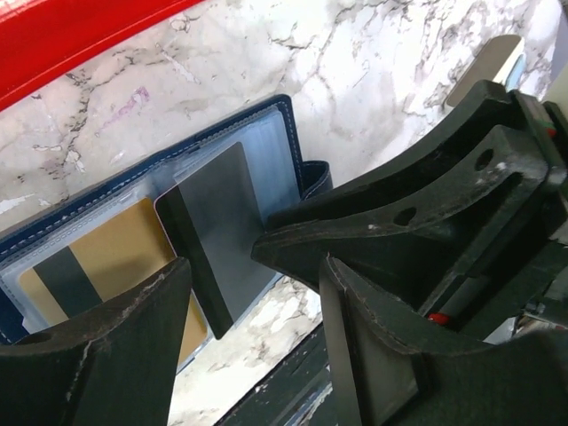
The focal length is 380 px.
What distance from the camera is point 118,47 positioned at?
13.8cm

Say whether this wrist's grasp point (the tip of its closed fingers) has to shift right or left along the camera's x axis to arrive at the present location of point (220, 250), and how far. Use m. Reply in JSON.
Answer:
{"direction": "left", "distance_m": 0.020}

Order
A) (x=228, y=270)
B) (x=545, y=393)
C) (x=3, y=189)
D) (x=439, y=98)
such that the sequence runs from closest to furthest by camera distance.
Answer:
(x=545, y=393) → (x=3, y=189) → (x=228, y=270) → (x=439, y=98)

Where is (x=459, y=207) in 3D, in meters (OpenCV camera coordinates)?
(0.057, -0.002, 0.125)

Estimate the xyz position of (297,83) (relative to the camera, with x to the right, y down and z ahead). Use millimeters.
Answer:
(7, -69, 205)

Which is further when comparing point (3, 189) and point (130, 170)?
point (130, 170)

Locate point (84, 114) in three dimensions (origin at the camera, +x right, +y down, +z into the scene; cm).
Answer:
(-7.2, -3.6, 13.6)

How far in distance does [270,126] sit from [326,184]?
51mm

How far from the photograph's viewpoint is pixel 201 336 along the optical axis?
194 mm

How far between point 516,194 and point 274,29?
131 mm

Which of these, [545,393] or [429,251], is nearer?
[545,393]

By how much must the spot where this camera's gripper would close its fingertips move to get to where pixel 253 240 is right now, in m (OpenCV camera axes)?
(-0.005, -0.006, 0.050)

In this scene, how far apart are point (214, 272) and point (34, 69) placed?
4.48 inches

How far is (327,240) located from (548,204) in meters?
0.079

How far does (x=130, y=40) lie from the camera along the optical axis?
14.0cm

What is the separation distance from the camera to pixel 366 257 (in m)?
0.165

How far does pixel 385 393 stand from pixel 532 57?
519 millimetres

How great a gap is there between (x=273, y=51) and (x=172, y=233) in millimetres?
101

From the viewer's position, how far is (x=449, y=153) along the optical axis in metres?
0.157

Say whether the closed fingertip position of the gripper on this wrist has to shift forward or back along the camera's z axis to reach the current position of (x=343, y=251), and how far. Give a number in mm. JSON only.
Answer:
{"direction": "forward", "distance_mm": 18}

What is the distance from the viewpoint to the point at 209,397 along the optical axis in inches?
8.83

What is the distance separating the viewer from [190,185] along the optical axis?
0.528 feet

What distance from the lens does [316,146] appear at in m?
0.228

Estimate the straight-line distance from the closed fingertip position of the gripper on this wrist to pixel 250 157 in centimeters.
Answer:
5.8

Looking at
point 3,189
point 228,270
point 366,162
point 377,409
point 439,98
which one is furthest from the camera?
point 439,98

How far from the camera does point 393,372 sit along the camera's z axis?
0.208 feet

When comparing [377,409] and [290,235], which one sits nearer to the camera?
[377,409]
